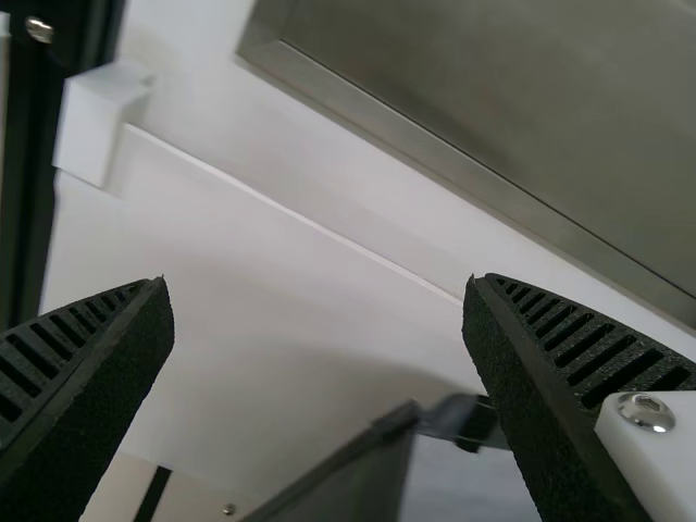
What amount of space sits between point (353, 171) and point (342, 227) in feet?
0.211

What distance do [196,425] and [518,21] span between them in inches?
19.21

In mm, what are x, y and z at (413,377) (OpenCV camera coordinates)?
(57, 103, 376)

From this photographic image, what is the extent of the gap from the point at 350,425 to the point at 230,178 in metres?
0.274

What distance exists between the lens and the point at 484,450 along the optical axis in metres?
0.274

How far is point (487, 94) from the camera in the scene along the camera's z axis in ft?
1.236

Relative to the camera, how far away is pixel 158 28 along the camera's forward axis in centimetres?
36.9

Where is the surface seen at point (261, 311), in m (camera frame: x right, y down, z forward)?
(-0.070, 0.041, 0.344)

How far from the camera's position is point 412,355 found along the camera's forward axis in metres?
0.360

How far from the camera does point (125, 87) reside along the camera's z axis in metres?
0.262

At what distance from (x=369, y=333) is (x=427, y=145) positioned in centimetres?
18.6

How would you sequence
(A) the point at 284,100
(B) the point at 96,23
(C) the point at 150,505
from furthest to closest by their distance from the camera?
(C) the point at 150,505
(A) the point at 284,100
(B) the point at 96,23

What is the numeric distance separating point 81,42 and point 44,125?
6.2 cm

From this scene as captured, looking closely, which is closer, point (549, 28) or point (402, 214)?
point (549, 28)

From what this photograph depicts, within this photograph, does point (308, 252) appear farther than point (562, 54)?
No

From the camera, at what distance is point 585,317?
8.7 centimetres

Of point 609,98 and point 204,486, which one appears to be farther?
point 204,486

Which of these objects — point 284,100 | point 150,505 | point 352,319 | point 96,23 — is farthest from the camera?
point 150,505

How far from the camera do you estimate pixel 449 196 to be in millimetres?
431

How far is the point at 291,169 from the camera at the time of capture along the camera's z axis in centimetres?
43.1

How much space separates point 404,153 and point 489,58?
109 mm

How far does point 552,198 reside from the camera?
1.375ft

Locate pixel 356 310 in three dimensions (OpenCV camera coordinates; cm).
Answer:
(0.6, 3.9, 33.5)
